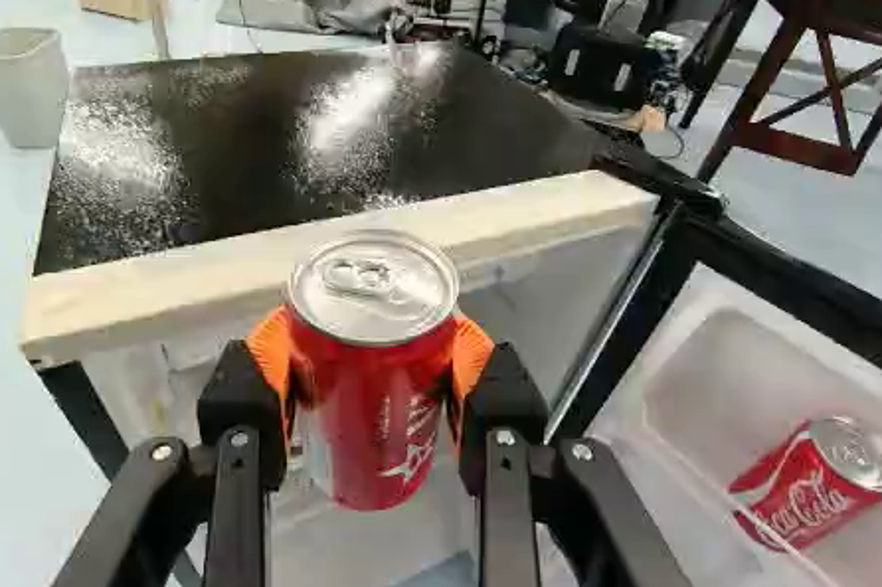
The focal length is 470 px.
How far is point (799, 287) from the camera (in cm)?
31.8
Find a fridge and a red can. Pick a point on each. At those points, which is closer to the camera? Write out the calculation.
Fridge: pixel (728, 344), depth ≈ 35.8 cm
Red can: pixel (835, 467), depth ≈ 28.5 cm
Comparison: 28.5 < 35.8
Closer: red can
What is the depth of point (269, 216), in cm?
32.5
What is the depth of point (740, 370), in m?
0.360
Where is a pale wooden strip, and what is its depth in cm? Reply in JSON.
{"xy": [123, 303], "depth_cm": 26.0}
